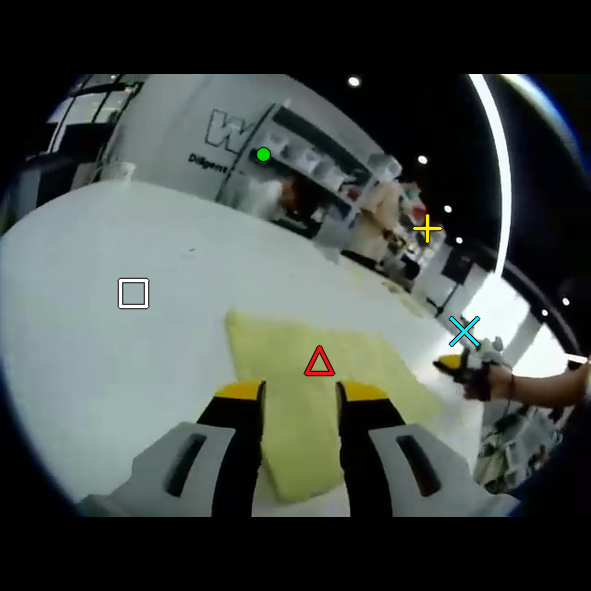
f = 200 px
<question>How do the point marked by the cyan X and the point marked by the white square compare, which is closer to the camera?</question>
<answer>the point marked by the white square</answer>
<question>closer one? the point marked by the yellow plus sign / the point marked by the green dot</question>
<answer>the point marked by the green dot</answer>
